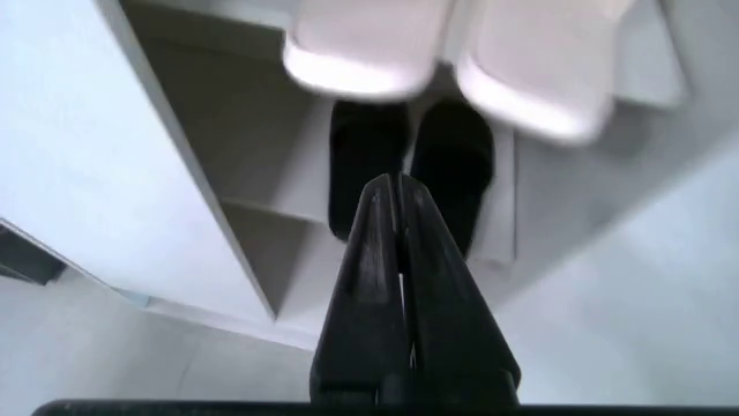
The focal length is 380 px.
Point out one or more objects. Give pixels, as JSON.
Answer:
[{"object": "black slippers", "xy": [370, 150]}, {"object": "white slippers", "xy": [364, 46]}, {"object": "white cabinet panel", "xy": [104, 162]}, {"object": "white shelf", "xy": [506, 225]}]

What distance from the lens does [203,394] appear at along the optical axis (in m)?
0.62

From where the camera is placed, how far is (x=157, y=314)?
680mm

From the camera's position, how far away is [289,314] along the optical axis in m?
0.56
